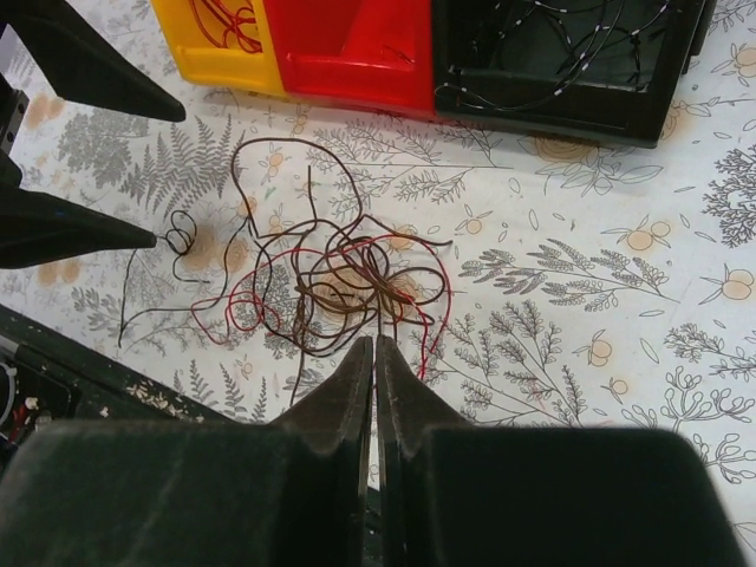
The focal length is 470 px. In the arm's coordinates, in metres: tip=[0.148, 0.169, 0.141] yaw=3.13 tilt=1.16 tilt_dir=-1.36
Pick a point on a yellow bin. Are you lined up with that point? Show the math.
Yellow bin: pixel (206, 64)
Going straight down, the gripper lands at: (480, 370)
Offset right in the image ≈ -0.196 m
Offset up in the image ≈ 0.241 m
Image right, in the arm's axes = (cos(yaw), sin(yaw)) = (cos(3.13), sin(3.13)) = (-1.000, 0.012)
Image up, in the arm's axes = (-sin(yaw), cos(yaw)) = (-0.012, -1.000)
Move = offset right · image right + offset up · image up = -0.196 · (-1.000, 0.012) + 0.241 · (-0.012, -1.000) = (0.193, -0.243) m
Goal = tip + move = (0.148, 0.169) + (0.193, -0.243) = (0.341, -0.074) m
Distance to move = √(0.193² + (-0.243)²) = 0.310 m
Lined up (within 0.02 m)? 0.310 ≥ 0.02, so no
